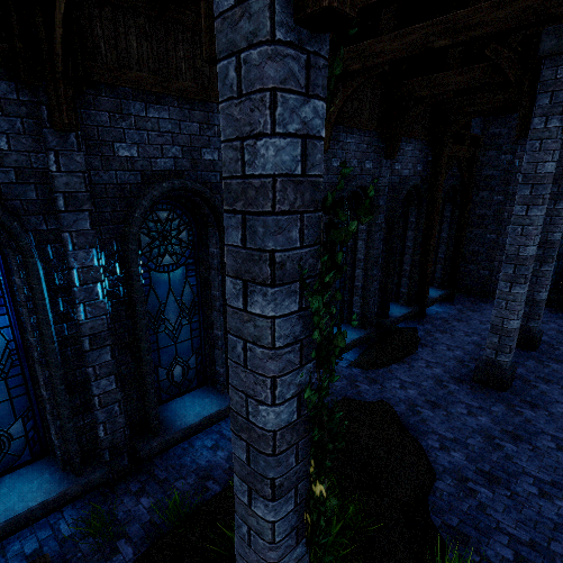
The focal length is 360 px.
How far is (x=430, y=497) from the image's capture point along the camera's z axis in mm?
5521

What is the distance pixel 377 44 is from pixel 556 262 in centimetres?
1233

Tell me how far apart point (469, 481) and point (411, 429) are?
1.39 metres

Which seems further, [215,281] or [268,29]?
[215,281]

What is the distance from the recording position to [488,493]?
5627 millimetres

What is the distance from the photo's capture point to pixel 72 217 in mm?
4563

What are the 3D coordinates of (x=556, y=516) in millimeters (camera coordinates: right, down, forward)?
(4001, 3442, 5270)

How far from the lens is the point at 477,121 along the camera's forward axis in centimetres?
1457

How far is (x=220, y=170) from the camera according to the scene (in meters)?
6.25

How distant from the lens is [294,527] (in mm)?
2672

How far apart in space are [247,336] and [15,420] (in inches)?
184

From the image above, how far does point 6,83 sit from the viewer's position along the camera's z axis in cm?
395

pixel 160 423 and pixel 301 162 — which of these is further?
pixel 160 423

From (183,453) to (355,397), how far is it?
13.2 feet

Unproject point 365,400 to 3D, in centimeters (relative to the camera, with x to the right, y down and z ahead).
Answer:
(189, 272, 811)

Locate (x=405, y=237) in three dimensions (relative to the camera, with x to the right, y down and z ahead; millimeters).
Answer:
(4095, -1410, 12473)

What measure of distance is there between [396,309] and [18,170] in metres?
11.0

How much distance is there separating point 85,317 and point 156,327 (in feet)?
4.94

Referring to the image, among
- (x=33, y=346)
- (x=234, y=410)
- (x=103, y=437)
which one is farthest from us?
(x=103, y=437)

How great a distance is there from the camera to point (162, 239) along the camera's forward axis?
239 inches

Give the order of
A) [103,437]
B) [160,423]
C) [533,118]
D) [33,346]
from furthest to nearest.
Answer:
[533,118], [160,423], [103,437], [33,346]

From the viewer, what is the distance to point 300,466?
259cm
